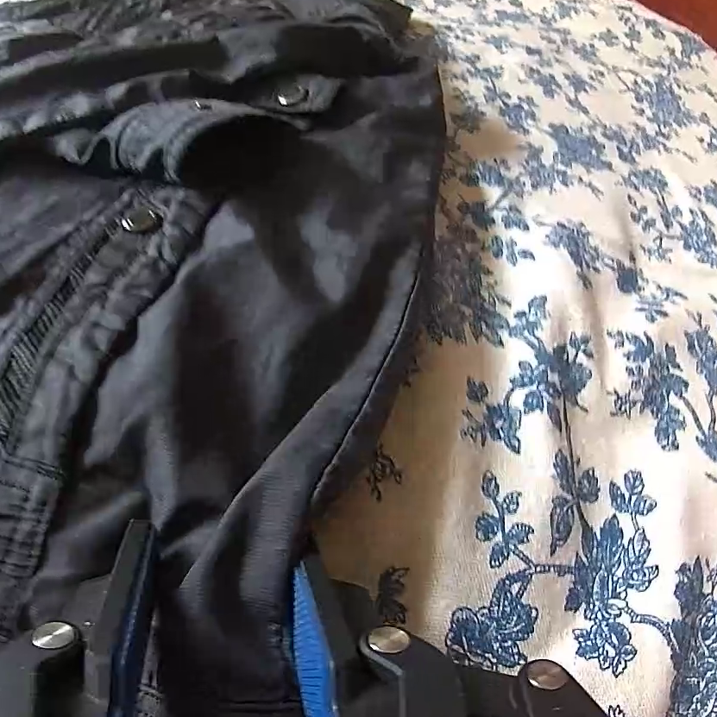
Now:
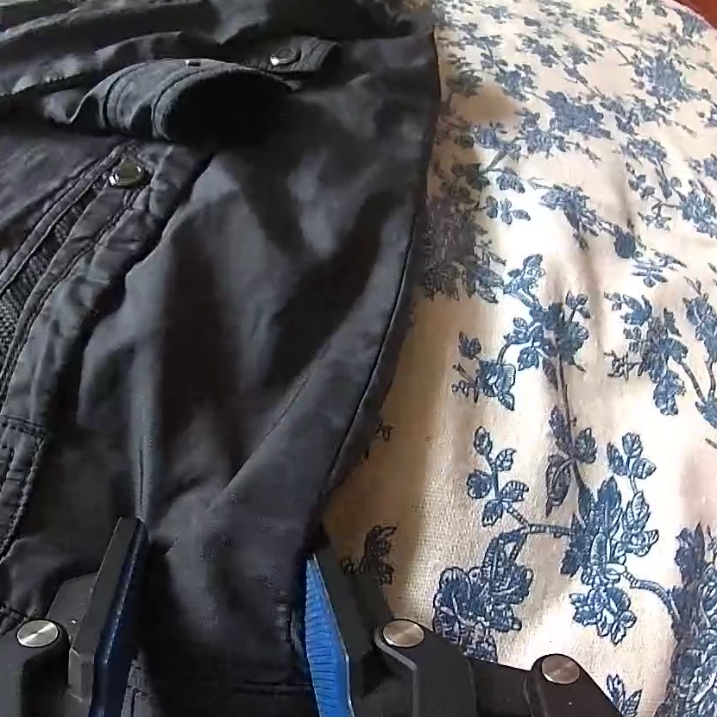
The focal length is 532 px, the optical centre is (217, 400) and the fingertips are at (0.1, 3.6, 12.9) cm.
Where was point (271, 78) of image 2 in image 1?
[280, 119]
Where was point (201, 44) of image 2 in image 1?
[210, 83]
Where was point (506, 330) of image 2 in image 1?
[511, 373]
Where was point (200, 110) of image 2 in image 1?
[212, 155]
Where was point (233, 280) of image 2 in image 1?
[244, 323]
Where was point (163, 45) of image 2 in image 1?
[172, 84]
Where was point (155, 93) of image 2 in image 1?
[167, 137]
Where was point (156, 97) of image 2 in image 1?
[168, 140]
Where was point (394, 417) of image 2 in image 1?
[403, 458]
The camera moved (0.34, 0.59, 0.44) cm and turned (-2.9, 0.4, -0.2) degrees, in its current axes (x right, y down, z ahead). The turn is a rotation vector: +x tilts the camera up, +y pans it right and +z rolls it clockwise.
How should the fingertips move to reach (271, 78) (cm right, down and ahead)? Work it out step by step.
Same point in image 1: (280, 119)
Lens distortion: too large to triangulate
Depth by eye: about 20.2 cm
Right of the camera: about 2.4 cm
Down from the camera: about -14.2 cm
Offset = (right, down, depth) - fingertips = (2.4, -14.2, 20.2) - (0.1, 3.6, 12.9) = (2.3, -17.8, 7.3) cm
Between the fingers? no
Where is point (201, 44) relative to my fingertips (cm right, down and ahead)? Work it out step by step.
Same point in image 1: (210, 83)
Lens distortion: too large to triangulate
Depth by eye: about 24.3 cm
Right of the camera: about -0.9 cm
Down from the camera: about -19.5 cm
Offset = (right, down, depth) - fingertips = (-0.9, -19.5, 24.3) - (0.1, 3.6, 12.9) = (-1.0, -23.1, 11.4) cm
Between the fingers? no
